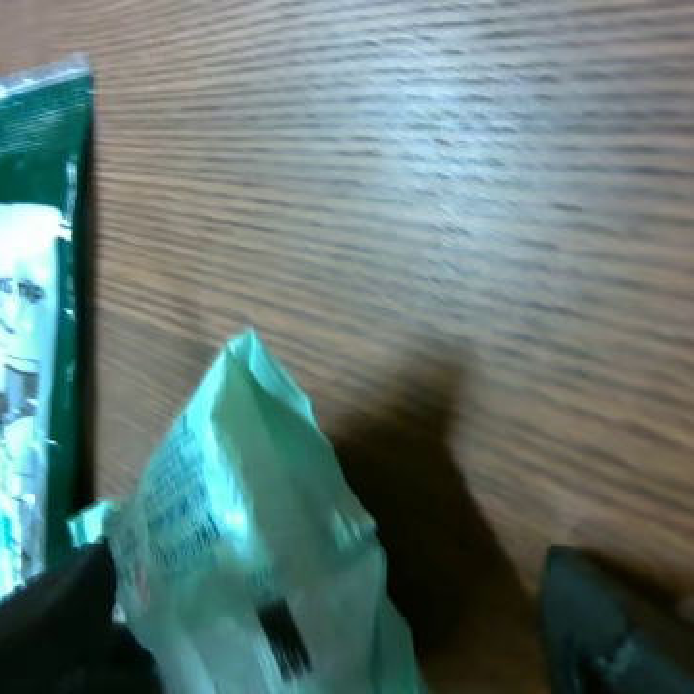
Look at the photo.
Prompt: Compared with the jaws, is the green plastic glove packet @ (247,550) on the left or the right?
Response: left

